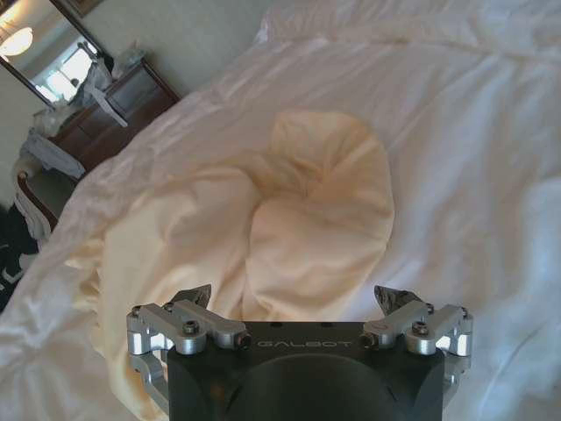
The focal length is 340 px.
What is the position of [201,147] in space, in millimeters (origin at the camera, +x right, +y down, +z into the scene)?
(-170, -148, 772)

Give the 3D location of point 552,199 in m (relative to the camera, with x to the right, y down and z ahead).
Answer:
(0.174, -0.009, 0.213)

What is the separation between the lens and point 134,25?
9.862 feet

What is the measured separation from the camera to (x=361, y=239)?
0.875 feet

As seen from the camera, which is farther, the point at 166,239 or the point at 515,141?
the point at 166,239

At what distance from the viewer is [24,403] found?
1.450ft

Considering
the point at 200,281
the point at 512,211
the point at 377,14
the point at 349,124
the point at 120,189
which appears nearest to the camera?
the point at 512,211

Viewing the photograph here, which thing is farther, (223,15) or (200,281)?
(223,15)

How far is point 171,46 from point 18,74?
129.4cm

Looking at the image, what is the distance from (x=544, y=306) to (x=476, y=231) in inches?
2.50

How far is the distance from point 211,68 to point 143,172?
268.7 centimetres

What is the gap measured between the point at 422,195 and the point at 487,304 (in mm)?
108

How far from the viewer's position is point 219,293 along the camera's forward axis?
0.295m

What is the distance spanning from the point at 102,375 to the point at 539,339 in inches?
16.21

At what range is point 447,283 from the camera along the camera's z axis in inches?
8.75

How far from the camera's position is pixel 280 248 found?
0.274 meters

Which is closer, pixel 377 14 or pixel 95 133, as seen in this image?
pixel 377 14

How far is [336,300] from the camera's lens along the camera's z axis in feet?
0.821

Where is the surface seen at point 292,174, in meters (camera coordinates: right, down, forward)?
(0.019, -0.047, 0.405)

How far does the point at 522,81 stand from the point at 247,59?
48.86 inches

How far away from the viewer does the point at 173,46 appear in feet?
10.360

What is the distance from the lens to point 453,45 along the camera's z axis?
387mm

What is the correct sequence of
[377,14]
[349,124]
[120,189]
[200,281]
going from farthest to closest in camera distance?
[120,189] → [377,14] → [349,124] → [200,281]
